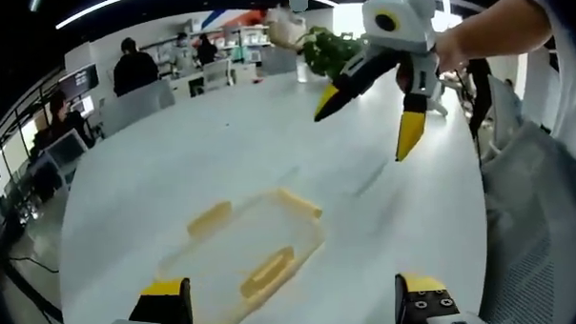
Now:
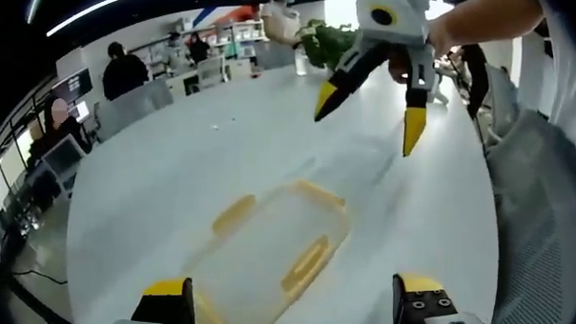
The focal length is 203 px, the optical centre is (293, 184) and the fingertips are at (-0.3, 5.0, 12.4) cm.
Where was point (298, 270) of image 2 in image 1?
[258, 278]
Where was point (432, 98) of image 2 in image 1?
[431, 107]
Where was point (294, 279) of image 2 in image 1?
[253, 287]
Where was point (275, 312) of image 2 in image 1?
[237, 314]
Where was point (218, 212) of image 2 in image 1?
[196, 215]
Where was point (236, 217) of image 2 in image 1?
[214, 222]
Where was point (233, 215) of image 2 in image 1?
[210, 220]
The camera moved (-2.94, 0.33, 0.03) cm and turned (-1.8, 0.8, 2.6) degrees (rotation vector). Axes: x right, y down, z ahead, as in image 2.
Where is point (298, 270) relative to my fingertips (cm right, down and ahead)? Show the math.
In image 1: (258, 278)
Lens distortion: too large to triangulate
Depth by eye: about 15.0 cm
Right of the camera: about 0.5 cm
Down from the camera: about 6.7 cm
From the fingertips = (right, down, depth) - fingertips = (0.5, 6.7, 15.0) - (-0.3, 5.0, 12.4) = (0.8, 1.7, 2.6) cm
If I closed now, would that point be between the fingertips? no
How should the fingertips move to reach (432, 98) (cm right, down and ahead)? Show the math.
In image 1: (431, 107)
Lens distortion: too large to triangulate
Depth by eye: about 16.5 cm
Right of the camera: about 14.9 cm
Down from the camera: about -9.2 cm
From the fingertips = (right, down, depth) - fingertips = (14.9, -9.2, 16.5) - (-0.3, 5.0, 12.4) = (15.2, -14.2, 4.1) cm
If I closed now, would that point be between the fingertips? no
